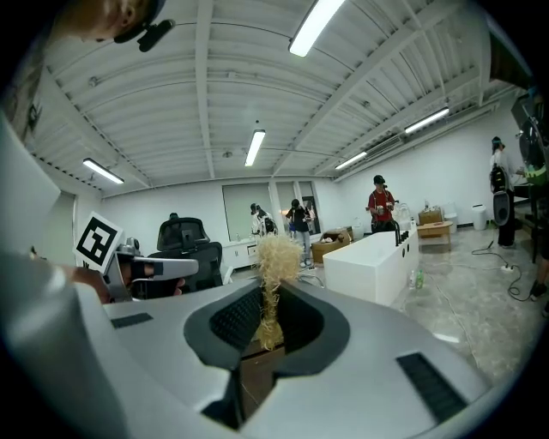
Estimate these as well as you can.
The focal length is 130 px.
(1) Work out how far the spot at (279, 160) is from the camera's viewpoint.
Solution: It's roughly 3.54 metres from the lens.
(2) Distance of the spot at (341, 286) from the lens?
Solution: It's roughly 1.21 metres from the lens.
(3) what is distance of the spot at (280, 117) to the camera
Solution: Roughly 1.94 metres from the viewpoint.
(4) In terms of distance to the camera, which is greater: the spot at (373, 123) or the spot at (383, 270)?
Solution: That's the spot at (373, 123).
(5) I'm trying to figure out if the spot at (169, 131) or the spot at (255, 153) is closer to the camera. Which?
Solution: Going with the spot at (169, 131).
